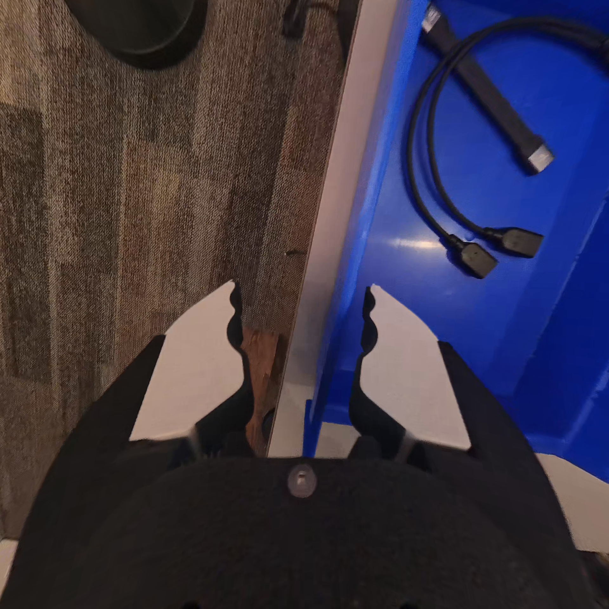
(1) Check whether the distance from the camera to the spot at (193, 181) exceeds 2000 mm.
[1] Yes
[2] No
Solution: 2
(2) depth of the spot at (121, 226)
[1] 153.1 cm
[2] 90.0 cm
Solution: 2
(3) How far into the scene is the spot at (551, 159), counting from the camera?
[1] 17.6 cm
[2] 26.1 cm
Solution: 1
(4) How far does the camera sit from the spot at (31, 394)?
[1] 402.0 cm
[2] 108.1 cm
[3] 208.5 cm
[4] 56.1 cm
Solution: 2
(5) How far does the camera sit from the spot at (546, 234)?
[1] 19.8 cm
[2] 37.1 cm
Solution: 1
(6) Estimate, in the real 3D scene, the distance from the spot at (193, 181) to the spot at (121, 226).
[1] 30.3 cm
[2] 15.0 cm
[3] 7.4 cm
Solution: 1
